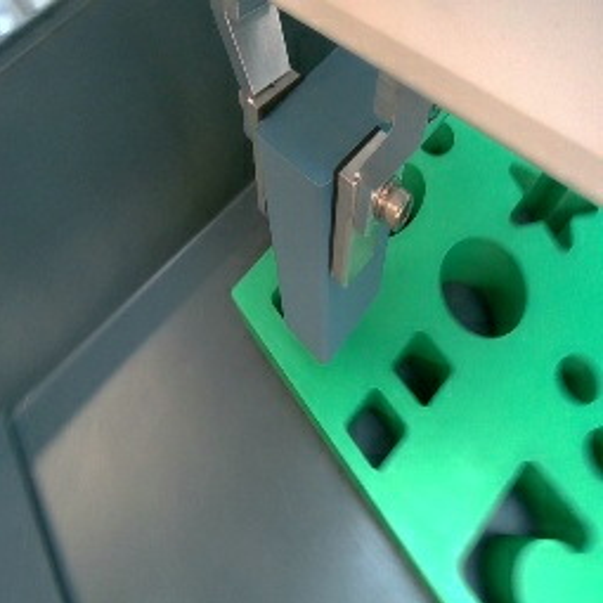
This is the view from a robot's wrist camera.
[INFO] depth at the point at (228,559): 240 millimetres
[INFO] distance from camera to the point at (105,228): 264 millimetres
[INFO] the point at (13,471) camera distance: 259 millimetres
[INFO] nearer of the point at (166,86) and the point at (360,258): The point at (360,258)
[INFO] the point at (43,493) distance from lens: 260 millimetres
[INFO] the point at (365,549) depth estimate: 236 millimetres
[INFO] line length the point at (360,258) to the point at (365,549): 167 millimetres
